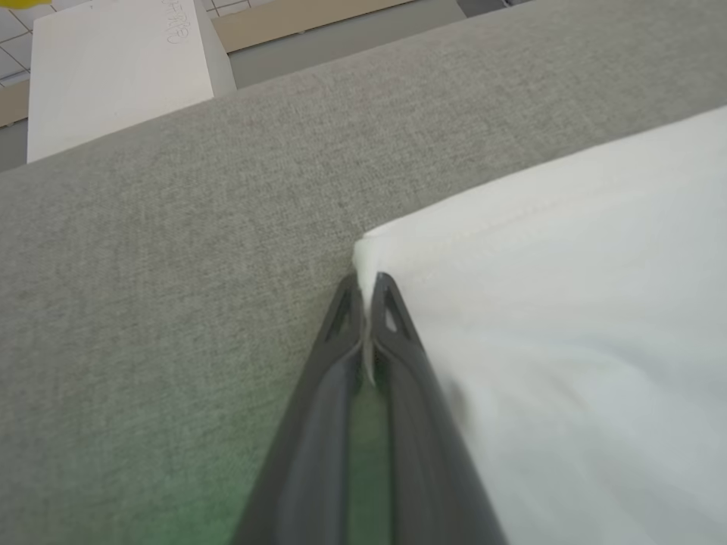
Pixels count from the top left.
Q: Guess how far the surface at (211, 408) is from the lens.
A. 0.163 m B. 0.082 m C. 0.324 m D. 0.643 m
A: B. 0.082 m
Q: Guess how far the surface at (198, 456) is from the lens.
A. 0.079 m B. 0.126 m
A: A. 0.079 m
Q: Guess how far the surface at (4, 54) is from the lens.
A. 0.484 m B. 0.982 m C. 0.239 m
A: A. 0.484 m
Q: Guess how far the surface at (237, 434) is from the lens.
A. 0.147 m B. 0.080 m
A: B. 0.080 m
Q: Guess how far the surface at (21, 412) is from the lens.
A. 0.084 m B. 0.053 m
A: A. 0.084 m
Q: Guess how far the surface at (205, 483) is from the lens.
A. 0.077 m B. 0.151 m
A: A. 0.077 m
